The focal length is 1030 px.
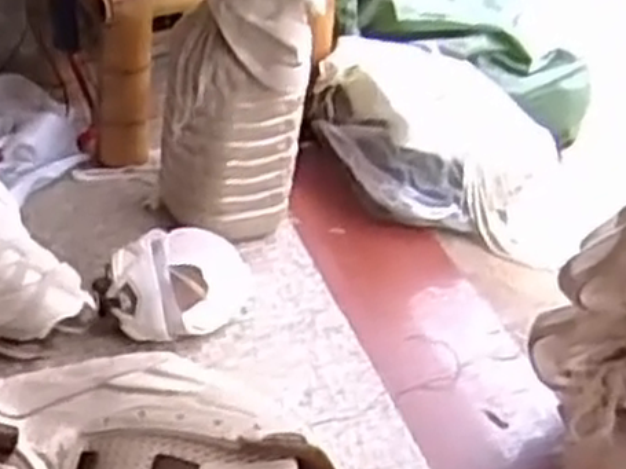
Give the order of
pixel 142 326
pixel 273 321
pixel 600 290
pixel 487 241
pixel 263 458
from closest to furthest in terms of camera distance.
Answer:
pixel 263 458 < pixel 600 290 < pixel 142 326 < pixel 273 321 < pixel 487 241

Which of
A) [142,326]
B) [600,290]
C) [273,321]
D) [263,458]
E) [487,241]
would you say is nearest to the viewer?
[263,458]

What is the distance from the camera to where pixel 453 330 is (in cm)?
153.4

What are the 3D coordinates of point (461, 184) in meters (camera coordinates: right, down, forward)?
(0.234, -0.077, 1.693)

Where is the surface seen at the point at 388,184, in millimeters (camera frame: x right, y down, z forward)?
(116, -76, 1650)

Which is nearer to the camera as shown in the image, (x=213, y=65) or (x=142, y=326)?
(x=142, y=326)

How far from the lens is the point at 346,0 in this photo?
6.870ft

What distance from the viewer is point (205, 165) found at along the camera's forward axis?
4.973 ft

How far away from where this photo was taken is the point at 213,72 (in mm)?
1452

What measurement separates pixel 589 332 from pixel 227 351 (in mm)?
462

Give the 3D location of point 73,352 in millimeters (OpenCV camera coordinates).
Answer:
(-316, 156, 1331)

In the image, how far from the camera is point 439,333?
153.4 centimetres

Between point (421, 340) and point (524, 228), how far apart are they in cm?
33.9

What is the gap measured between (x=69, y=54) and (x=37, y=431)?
1.46 m

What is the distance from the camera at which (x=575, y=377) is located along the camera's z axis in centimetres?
117.2

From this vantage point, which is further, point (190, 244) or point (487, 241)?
point (487, 241)

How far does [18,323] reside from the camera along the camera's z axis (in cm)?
124.4

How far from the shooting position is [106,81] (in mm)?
1676

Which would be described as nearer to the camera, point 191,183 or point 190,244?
point 190,244

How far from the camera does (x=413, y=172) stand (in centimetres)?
165.4

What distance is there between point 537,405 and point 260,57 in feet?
1.93

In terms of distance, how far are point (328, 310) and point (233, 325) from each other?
0.484 feet

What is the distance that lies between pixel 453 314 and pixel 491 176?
0.27 m
